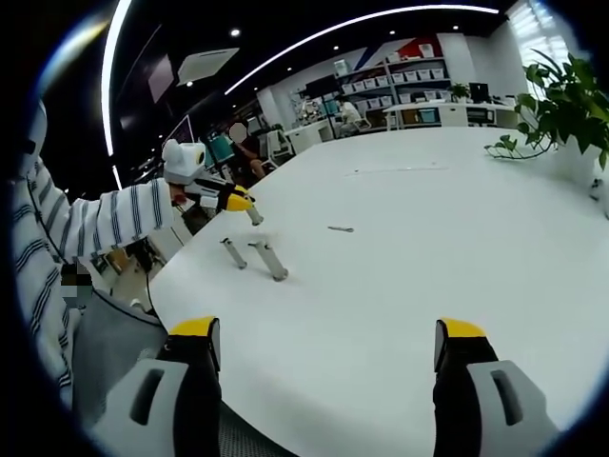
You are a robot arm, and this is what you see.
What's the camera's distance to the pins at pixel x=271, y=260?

273 mm

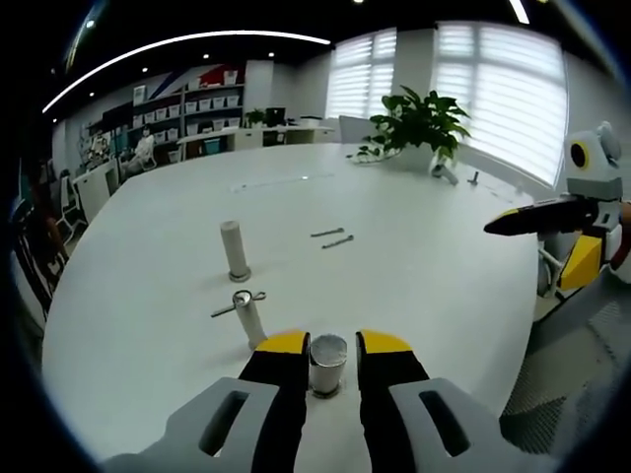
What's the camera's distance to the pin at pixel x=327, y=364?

89 mm

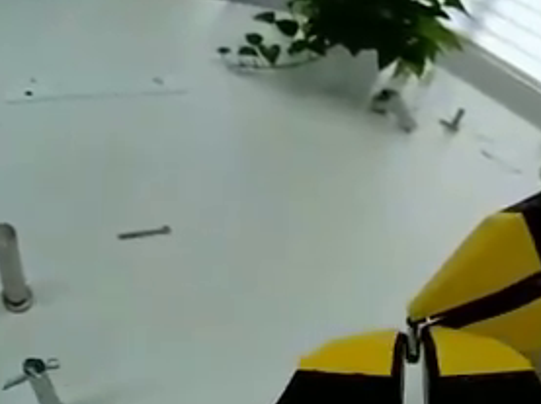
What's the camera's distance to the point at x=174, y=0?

1041 mm

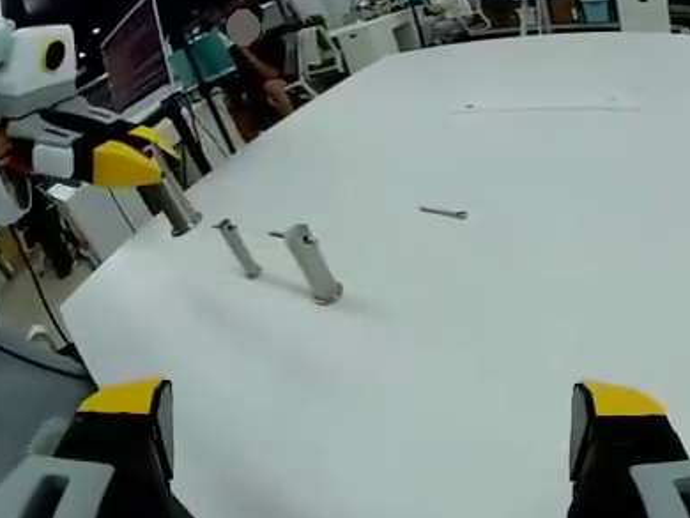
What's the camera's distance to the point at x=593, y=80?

454 mm

